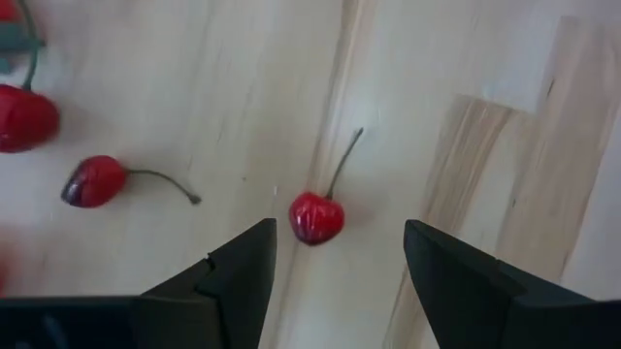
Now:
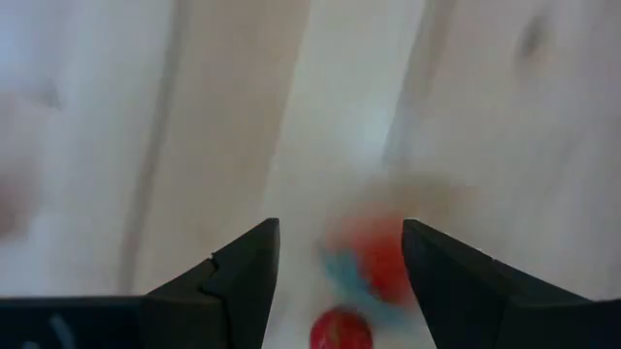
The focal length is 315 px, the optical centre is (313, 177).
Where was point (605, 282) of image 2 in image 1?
[327, 79]
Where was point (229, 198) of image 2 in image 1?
out of view
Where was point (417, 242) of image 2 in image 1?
on the gripper
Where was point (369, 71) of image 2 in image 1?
out of view
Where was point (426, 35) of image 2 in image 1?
out of view
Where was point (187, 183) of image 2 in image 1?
out of view
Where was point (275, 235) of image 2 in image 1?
on the gripper
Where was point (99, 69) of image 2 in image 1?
out of view
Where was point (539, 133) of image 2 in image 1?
out of view
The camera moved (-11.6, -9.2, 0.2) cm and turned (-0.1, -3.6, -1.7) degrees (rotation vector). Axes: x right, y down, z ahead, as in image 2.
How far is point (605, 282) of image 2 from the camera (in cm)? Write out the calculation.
In image 1: (327, 79)
Lens distortion: small
With the camera's turn undone = (327, 79) rotated by (0.1, 3.6, 1.7) degrees = (350, 79)
Parallax in x = 350 - 605 = -255 px
Pixels from centre = 350 - 313 = 37 px
Depth = (focal length · move right - pixels from centre · move ahead) / parallax = (315 · (-11.6) - 37 · 0.2) / (-255) = (-3654 - 7.4) / (-255) = -3661.4 / (-255) = 14.4 cm
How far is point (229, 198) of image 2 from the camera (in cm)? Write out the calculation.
In image 1: out of view, so can't triangulate
Estimated depth ≈ 13.2 cm
